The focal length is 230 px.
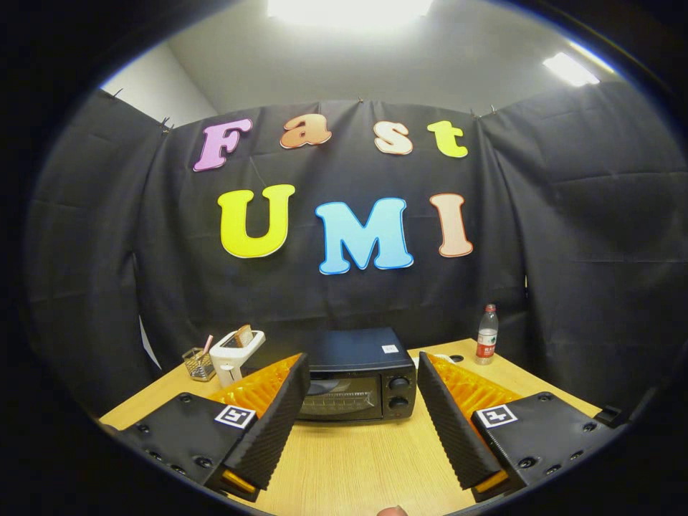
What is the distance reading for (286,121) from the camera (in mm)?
878

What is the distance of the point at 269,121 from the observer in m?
0.875

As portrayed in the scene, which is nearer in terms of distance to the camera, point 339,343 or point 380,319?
point 339,343

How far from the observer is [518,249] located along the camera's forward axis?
76.6 cm

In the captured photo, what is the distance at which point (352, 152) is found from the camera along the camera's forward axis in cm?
87.9

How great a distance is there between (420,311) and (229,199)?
917mm

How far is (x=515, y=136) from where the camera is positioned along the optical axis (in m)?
0.707

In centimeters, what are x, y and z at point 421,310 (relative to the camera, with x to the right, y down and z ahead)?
(29.6, 23.6, 84.1)

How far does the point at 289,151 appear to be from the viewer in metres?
0.867

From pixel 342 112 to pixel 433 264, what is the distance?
91.1 centimetres

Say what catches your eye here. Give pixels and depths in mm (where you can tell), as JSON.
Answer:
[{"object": "closed toaster oven", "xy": [357, 376], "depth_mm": 354}, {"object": "wooden table", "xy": [362, 466]}, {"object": "clear water bottle", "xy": [487, 335]}, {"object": "small clear cup", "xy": [198, 363]}, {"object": "white toaster", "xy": [235, 352], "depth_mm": 483}, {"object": "black cloth wall", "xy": [592, 251]}]

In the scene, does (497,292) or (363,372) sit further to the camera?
(497,292)

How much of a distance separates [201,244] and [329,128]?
78.4 centimetres

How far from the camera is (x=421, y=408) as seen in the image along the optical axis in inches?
16.02

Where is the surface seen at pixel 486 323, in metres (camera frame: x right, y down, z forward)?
(0.407, 0.220, 0.551)

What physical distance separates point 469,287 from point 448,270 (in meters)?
0.137

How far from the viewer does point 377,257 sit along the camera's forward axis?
84.2cm

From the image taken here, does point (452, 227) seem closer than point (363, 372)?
No
